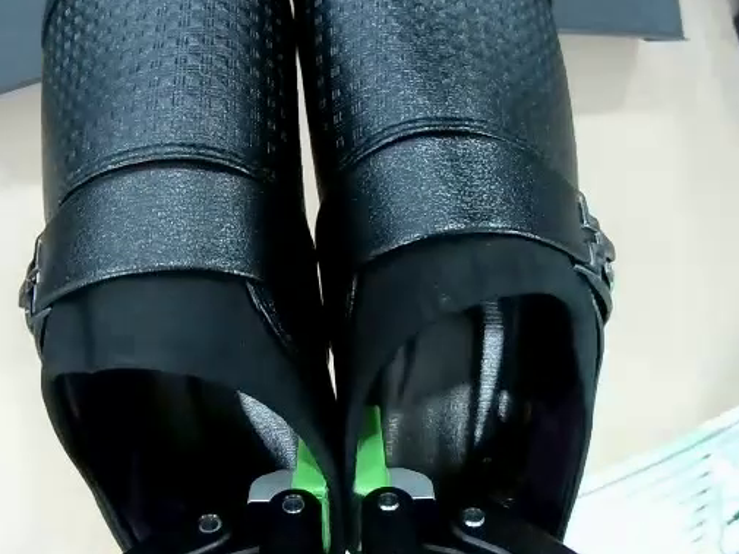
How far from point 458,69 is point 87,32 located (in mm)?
89

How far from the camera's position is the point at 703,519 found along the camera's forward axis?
2.096ft

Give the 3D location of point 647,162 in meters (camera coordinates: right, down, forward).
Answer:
(0.249, -0.103, 0.424)

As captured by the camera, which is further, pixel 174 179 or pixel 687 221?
pixel 687 221

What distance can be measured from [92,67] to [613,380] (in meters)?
0.44

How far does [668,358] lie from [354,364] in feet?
1.43

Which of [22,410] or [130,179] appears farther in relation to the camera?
[22,410]

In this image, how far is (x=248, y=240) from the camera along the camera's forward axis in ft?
0.34

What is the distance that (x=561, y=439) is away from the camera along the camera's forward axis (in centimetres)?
12.4

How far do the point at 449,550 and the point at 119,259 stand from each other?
86mm

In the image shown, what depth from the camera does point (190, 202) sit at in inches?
3.99

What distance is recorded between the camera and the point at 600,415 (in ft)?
1.38

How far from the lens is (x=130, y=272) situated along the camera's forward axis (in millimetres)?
94

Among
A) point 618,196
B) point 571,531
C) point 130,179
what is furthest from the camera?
point 571,531

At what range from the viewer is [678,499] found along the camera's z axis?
0.63 meters

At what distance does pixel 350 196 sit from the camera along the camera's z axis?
116 mm

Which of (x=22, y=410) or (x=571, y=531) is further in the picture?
(x=571, y=531)

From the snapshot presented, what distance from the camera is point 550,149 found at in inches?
4.63

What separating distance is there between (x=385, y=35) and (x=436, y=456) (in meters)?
0.11

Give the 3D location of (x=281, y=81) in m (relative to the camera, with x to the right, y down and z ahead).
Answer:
(-0.021, -0.049, 0.124)

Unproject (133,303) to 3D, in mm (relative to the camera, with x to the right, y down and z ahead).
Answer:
(-44, 5, 92)

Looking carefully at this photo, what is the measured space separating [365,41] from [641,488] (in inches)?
27.56

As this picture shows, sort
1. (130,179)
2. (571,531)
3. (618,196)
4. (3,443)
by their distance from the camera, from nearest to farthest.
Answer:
(130,179), (3,443), (618,196), (571,531)
